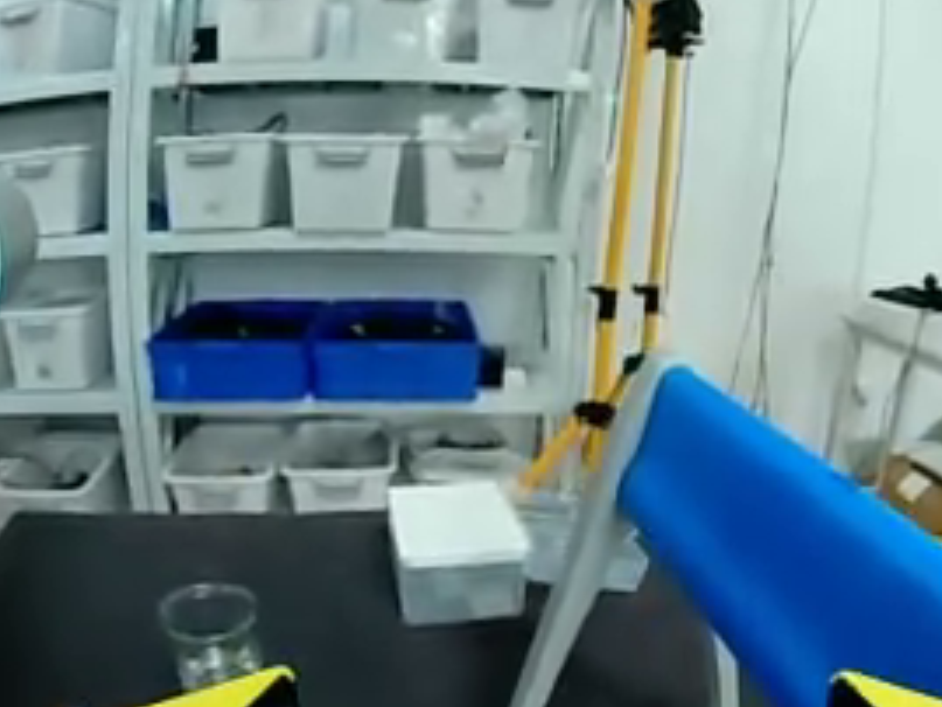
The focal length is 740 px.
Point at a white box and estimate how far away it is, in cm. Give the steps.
Position in the image: (460, 540)
Opposite edges: (395, 558), (531, 543)
Size in pixels = sqrt((531 - 395)^2 + (558 - 543)^2) = 137 px
Real size ≈ 10.8 cm
Depth = focal length * real size / size in pixels = 740 * 10.8 / 137 = 58.3 cm
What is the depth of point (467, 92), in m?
1.99
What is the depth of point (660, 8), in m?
1.66
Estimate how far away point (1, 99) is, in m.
1.34
